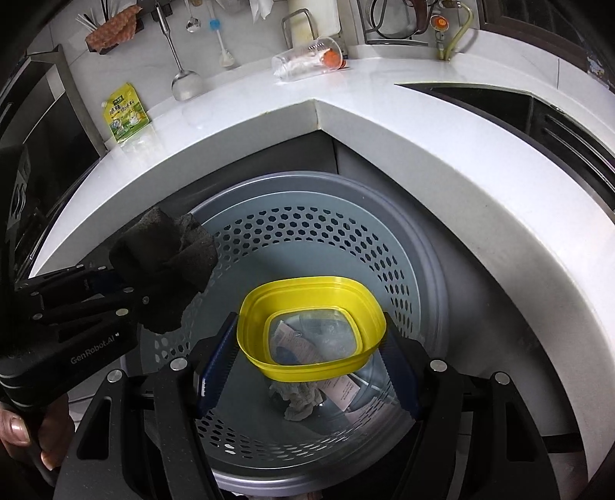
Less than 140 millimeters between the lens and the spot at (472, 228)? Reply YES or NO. YES
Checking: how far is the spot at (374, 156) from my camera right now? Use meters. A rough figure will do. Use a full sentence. The z-distance from the camera to the spot at (374, 156) is 0.15 meters.
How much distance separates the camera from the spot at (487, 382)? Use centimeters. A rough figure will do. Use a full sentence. From the lens, the spot at (487, 382) is about 6 centimeters away.
